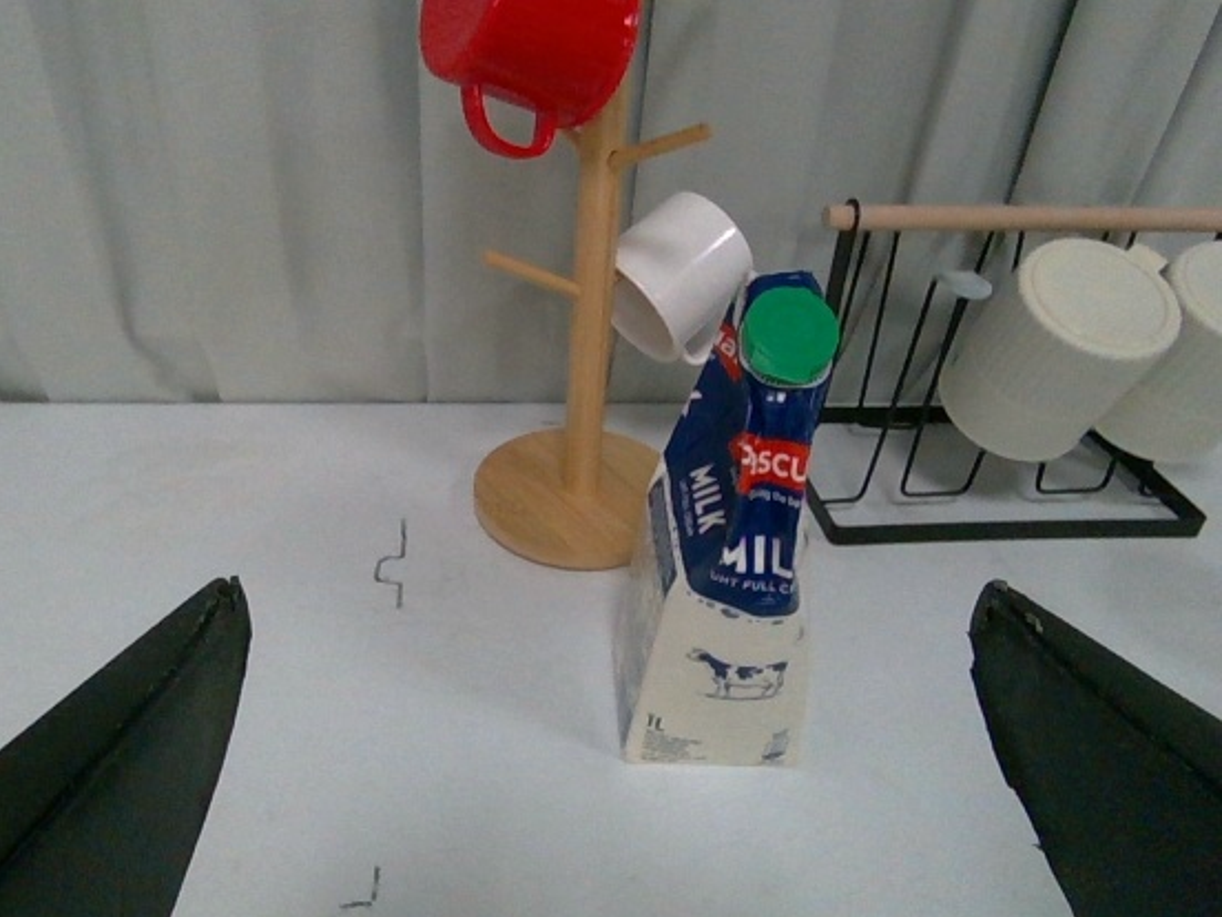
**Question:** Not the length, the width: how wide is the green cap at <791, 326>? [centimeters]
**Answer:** About 2.9 centimeters.

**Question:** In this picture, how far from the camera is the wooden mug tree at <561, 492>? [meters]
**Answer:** About 0.517 meters.

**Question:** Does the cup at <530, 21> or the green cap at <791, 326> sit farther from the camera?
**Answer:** The cup.

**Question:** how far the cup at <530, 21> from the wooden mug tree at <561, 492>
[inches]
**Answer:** About 10.6 inches.

